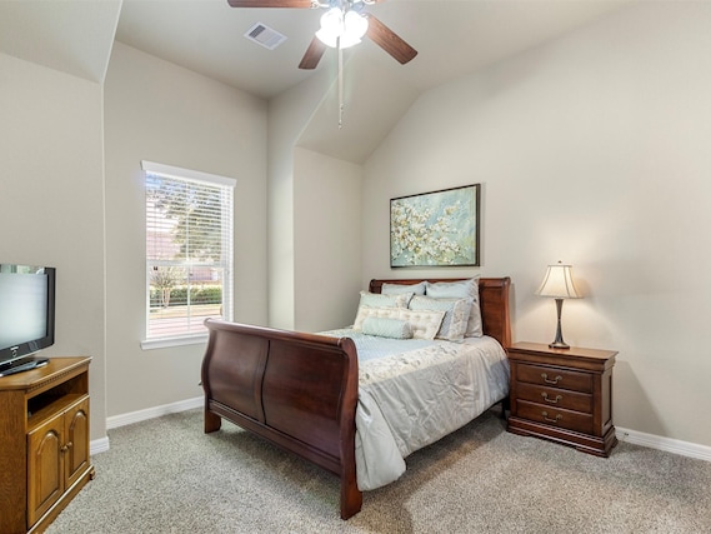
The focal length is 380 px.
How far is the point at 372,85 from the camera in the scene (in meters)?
3.83

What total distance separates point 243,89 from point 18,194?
96.6 inches

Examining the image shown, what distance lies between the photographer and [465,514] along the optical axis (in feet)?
6.58

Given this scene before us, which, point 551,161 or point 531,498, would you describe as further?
point 551,161

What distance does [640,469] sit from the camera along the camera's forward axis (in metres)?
2.51

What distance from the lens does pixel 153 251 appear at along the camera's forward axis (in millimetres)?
3382

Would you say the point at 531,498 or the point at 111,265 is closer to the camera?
the point at 531,498

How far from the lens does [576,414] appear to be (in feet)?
9.17

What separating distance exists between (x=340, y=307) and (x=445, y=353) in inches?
71.7

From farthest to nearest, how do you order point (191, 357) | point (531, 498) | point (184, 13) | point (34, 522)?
point (191, 357) > point (184, 13) > point (531, 498) > point (34, 522)

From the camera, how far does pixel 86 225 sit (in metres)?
2.57

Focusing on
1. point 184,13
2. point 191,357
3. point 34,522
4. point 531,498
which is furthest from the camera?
point 191,357

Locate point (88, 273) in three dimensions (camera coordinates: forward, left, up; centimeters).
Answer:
(257, 187, -4)

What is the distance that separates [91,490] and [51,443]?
0.46 meters

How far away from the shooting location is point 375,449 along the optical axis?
197 cm

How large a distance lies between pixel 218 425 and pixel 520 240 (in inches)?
119

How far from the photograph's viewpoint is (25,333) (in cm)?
211

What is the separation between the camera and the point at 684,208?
109 inches

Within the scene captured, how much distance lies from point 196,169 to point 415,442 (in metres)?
3.08

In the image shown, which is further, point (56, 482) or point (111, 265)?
point (111, 265)

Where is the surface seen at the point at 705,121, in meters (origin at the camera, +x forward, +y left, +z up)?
(2.71, -2.37, 0.99)

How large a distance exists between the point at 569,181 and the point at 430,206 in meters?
1.26

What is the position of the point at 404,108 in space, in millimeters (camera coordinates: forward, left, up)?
(4247, -530, 1757)
